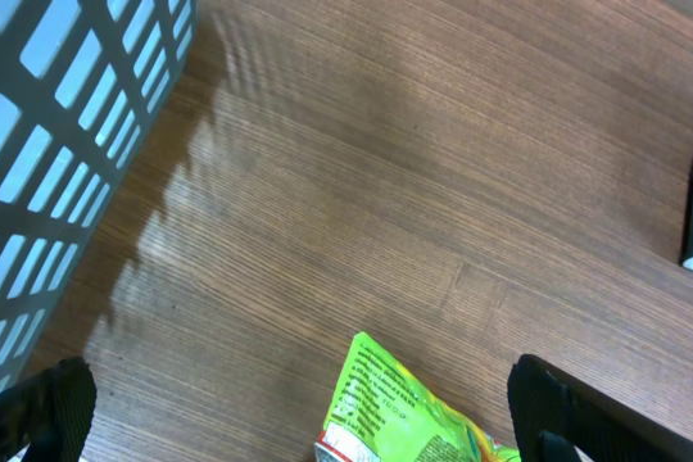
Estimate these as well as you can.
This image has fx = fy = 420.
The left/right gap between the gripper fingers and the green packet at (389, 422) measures 5.2 centimetres right.
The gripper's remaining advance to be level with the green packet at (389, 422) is 10.4 centimetres.
